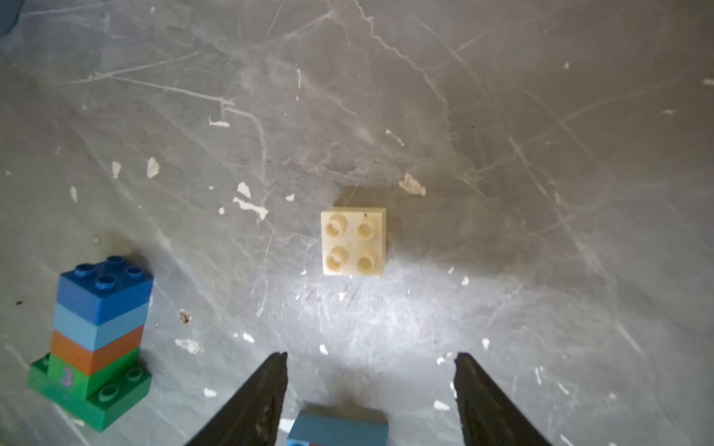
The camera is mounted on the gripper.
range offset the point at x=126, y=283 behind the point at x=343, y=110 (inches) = 1
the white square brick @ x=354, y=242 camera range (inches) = 5
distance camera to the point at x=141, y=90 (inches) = 6
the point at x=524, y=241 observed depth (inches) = 5
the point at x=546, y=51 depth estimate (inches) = 5
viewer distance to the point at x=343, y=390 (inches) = 7
